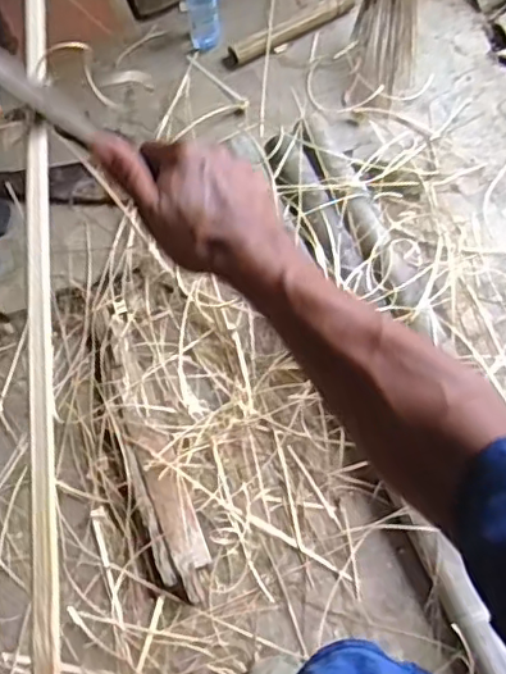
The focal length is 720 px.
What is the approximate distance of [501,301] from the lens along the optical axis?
4.516 feet

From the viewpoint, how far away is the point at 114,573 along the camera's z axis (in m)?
1.263

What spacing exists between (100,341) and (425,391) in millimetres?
1040

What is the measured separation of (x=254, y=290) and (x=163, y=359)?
3.020 feet

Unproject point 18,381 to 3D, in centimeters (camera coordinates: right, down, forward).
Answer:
(-44.4, 8.7, 139.8)

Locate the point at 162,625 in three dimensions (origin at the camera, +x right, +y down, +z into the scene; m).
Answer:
(-0.154, 0.496, 1.227)

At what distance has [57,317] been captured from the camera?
142.1 cm

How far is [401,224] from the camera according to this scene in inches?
57.45

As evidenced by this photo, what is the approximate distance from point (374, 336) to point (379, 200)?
3.510 ft

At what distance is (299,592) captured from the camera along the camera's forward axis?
4.076 feet

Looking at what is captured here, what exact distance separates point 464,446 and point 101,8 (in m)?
1.340

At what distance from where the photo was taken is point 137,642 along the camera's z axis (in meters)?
1.219

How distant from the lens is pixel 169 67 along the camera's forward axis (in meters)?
1.566

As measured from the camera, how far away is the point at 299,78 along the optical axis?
1541 millimetres

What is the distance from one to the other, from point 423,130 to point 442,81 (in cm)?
14.4

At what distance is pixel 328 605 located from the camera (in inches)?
48.36

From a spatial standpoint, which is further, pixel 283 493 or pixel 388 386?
pixel 283 493

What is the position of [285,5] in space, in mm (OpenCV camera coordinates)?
(72, -713, 1597)

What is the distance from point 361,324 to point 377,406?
0.169 feet
